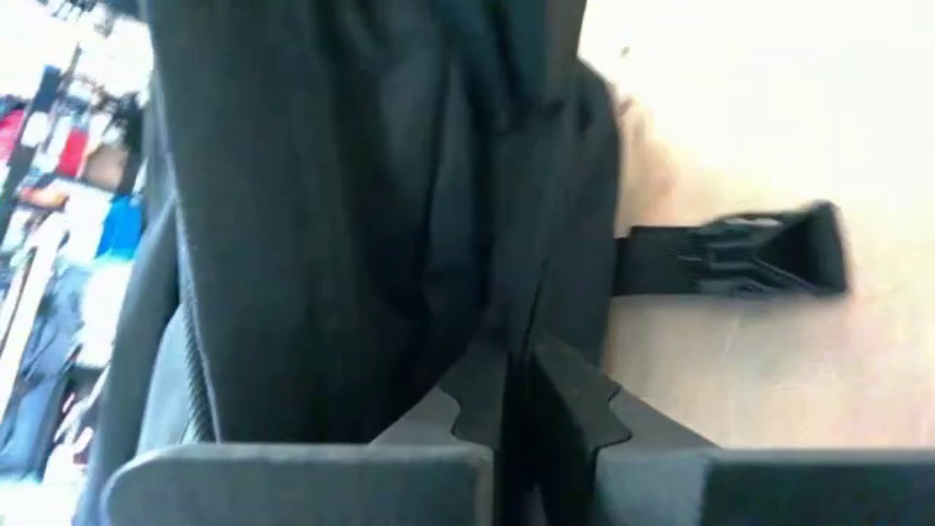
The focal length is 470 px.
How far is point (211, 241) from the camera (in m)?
0.087
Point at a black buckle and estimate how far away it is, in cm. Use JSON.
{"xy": [745, 252], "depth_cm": 13.0}
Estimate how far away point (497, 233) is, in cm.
10.9
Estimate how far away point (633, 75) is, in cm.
18.6
